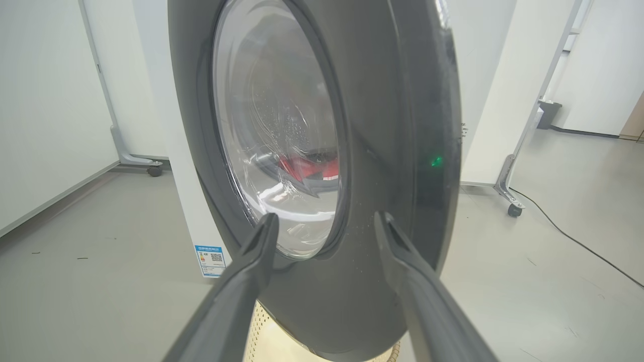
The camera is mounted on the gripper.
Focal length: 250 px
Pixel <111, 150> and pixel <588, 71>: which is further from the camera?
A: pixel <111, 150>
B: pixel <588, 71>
B
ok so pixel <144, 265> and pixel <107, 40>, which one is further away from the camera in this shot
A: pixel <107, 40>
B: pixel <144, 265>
A
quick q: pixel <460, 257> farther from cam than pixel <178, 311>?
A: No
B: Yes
B
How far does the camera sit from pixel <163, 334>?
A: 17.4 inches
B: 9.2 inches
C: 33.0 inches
A
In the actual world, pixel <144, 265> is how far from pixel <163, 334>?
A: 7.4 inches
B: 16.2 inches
A
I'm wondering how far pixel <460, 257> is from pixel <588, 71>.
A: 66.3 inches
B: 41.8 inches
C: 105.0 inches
C
